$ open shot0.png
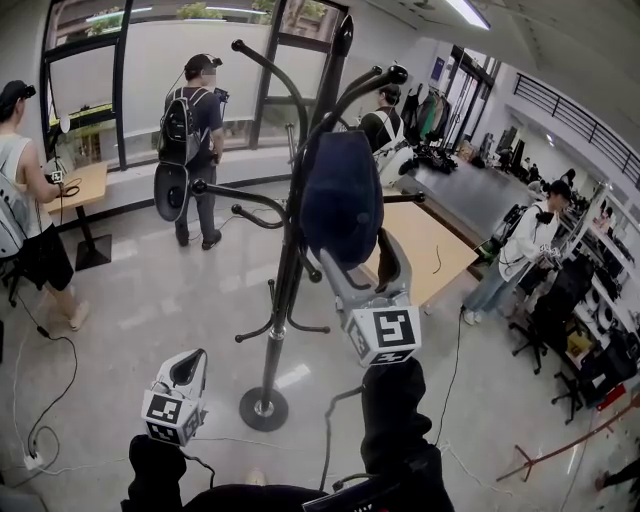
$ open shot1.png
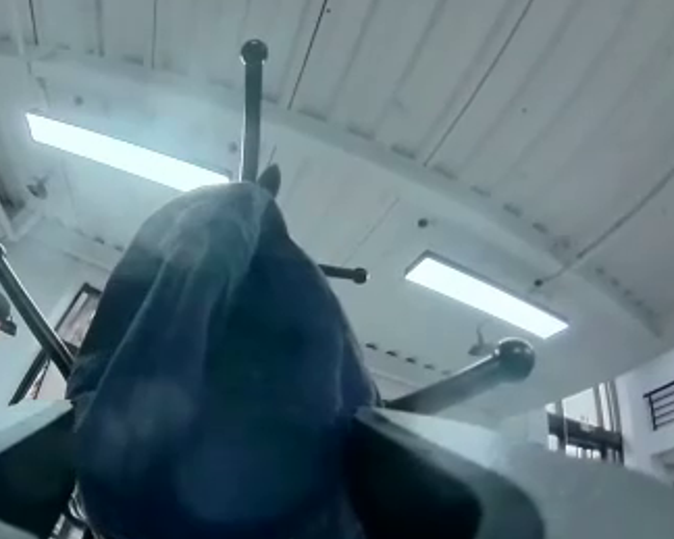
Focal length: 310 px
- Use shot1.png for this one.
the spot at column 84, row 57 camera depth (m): 1.0
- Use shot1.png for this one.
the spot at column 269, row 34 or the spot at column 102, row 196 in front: spot at column 269, row 34
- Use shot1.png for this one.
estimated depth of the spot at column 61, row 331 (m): 2.1
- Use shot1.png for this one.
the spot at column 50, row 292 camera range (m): 2.1
